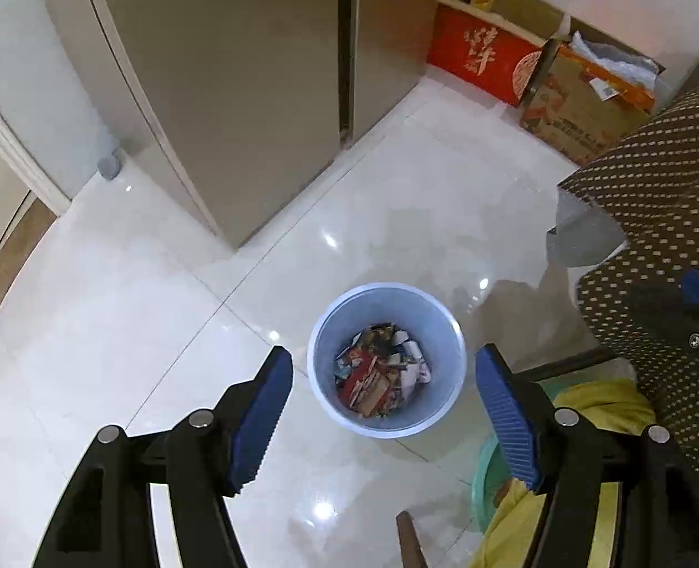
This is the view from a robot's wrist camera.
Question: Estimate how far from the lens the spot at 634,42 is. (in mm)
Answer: ~634 millimetres

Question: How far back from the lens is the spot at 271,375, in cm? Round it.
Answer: ~10 centimetres

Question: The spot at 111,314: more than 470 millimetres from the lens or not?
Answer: Yes

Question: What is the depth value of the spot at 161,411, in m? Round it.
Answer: ~0.70 metres

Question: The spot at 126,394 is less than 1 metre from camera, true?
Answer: Yes

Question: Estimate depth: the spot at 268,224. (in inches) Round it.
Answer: ~34 inches

